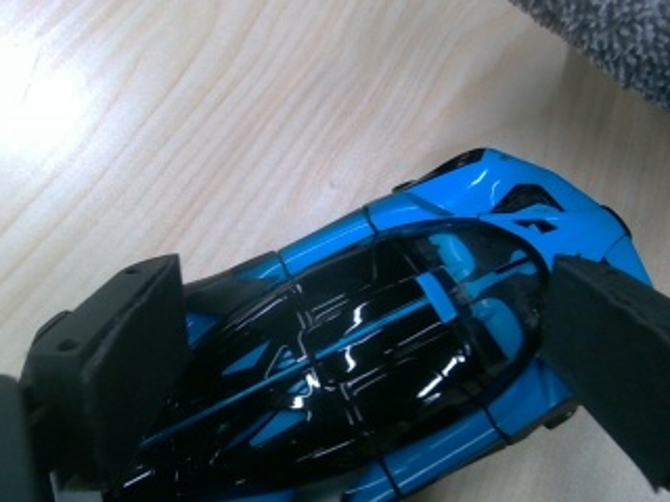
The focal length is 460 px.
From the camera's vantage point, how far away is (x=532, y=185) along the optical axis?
124mm

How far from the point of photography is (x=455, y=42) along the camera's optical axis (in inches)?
6.91

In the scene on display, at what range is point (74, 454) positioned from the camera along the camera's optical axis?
6.0 centimetres

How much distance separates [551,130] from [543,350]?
0.295ft

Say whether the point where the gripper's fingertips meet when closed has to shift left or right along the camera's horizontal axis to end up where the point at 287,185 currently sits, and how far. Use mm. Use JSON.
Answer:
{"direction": "left", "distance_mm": 21}

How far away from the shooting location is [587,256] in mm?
111

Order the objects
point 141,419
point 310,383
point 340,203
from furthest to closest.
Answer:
point 340,203
point 310,383
point 141,419

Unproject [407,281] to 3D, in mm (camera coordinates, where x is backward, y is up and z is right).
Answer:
(-102, -7, 16)

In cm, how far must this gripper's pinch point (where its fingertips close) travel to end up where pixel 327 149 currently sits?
5.9

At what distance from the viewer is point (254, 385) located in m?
0.092

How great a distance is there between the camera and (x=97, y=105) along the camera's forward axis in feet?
0.540

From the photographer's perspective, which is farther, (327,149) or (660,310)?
(327,149)

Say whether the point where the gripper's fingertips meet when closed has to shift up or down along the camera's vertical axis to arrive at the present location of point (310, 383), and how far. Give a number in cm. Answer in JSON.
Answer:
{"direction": "down", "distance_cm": 1.9}

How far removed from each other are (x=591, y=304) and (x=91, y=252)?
0.135 metres

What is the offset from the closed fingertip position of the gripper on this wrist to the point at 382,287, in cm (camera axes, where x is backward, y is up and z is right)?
(1.2, -0.1, 0.5)

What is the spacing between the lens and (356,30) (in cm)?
17.9

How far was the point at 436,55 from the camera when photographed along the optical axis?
17.3 centimetres

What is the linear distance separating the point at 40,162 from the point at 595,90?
198 millimetres

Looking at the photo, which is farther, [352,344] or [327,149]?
[327,149]

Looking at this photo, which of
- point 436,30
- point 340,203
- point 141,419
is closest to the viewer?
point 141,419

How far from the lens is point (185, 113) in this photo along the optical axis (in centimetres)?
16.2

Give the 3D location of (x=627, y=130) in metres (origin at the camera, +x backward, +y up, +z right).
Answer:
(-0.157, 0.041, 0.099)

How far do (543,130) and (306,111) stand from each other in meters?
0.082

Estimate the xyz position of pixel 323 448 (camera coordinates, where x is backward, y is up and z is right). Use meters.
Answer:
(-0.089, -0.039, -0.002)

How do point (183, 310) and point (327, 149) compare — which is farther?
point (327, 149)

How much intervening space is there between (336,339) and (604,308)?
0.049m
